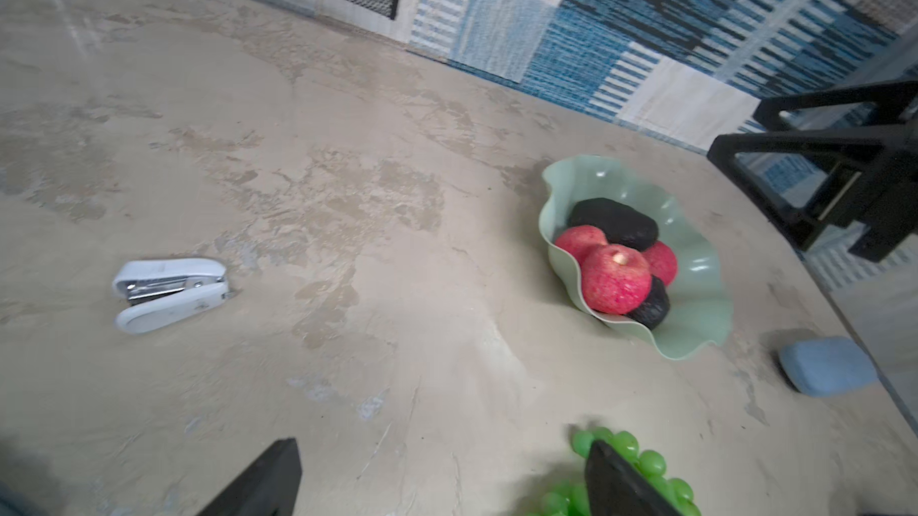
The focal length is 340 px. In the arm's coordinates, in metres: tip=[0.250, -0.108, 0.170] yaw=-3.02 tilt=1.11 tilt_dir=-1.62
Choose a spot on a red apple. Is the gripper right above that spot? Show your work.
Red apple: at (615, 270)
Going straight down, the gripper lands at: (355, 498)
Gap right in the image ≈ 0.182 m
Gap up in the image ≈ 0.148 m
Image right, in the arm's axes = (cos(yaw), sin(yaw)) = (cos(-3.02), sin(-3.02)) = (-0.993, -0.121)
Image up, in the arm's axes = (-sin(yaw), cos(yaw)) = (0.121, -0.993)
Move = gap right * image right + gap up * image up = 0.182 * (-0.993, -0.121) + 0.148 * (0.121, -0.993) = (-0.163, -0.169) m
New position = tip + move = (0.250, -0.108) + (-0.163, -0.169) = (0.087, -0.277) m
Length of the move = sqrt((-0.163)^2 + (-0.169)^2) = 0.235 m
Lined up (within 0.02 m)? 0.235 >= 0.02, so no
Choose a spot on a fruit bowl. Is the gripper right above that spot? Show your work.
Fruit bowl: at (581, 177)
Going straight down, the gripper lands at: (355, 498)
Gap right in the image ≈ 0.212 m
Gap up in the image ≈ 0.294 m
Image right, in the arm's axes = (cos(yaw), sin(yaw)) = (cos(-3.02), sin(-3.02)) = (-0.993, -0.121)
Image up, in the arm's axes = (-sin(yaw), cos(yaw)) = (0.121, -0.993)
Move = gap right * image right + gap up * image up = 0.212 * (-0.993, -0.121) + 0.294 * (0.121, -0.993) = (-0.175, -0.318) m
New position = tip + move = (0.250, -0.108) + (-0.175, -0.318) = (0.075, -0.426) m
Length of the move = sqrt((-0.175)^2 + (-0.318)^2) = 0.363 m
Lined up (within 0.02 m)? 0.363 >= 0.02, so no
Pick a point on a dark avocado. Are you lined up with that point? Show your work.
Dark avocado: at (628, 228)
Going straight down, the gripper lands at: (355, 498)
Gap right in the image ≈ 0.239 m
Gap up in the image ≈ 0.220 m
Image right, in the arm's axes = (cos(yaw), sin(yaw)) = (cos(-3.02), sin(-3.02)) = (-0.993, -0.121)
Image up, in the arm's axes = (-sin(yaw), cos(yaw)) = (0.121, -0.993)
Move = gap right * image right + gap up * image up = 0.239 * (-0.993, -0.121) + 0.220 * (0.121, -0.993) = (-0.211, -0.247) m
New position = tip + move = (0.250, -0.108) + (-0.211, -0.247) = (0.039, -0.355) m
Length of the move = sqrt((-0.211)^2 + (-0.247)^2) = 0.325 m
Lined up (within 0.02 m)? 0.325 >= 0.02, so no
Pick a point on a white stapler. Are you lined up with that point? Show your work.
White stapler: at (171, 288)
Going straight down, the gripper lands at: (355, 498)
Gap right in the image ≈ -0.134 m
Gap up in the image ≈ 0.104 m
Image right, in the arm's axes = (cos(yaw), sin(yaw)) = (cos(-3.02), sin(-3.02)) = (-0.993, -0.121)
Image up, in the arm's axes = (-sin(yaw), cos(yaw)) = (0.121, -0.993)
Move = gap right * image right + gap up * image up = -0.134 * (-0.993, -0.121) + 0.104 * (0.121, -0.993) = (0.146, -0.087) m
New position = tip + move = (0.250, -0.108) + (0.146, -0.087) = (0.396, -0.195) m
Length of the move = sqrt(0.146^2 + (-0.087)^2) = 0.170 m
Lined up (within 0.02 m)? 0.170 >= 0.02, so no
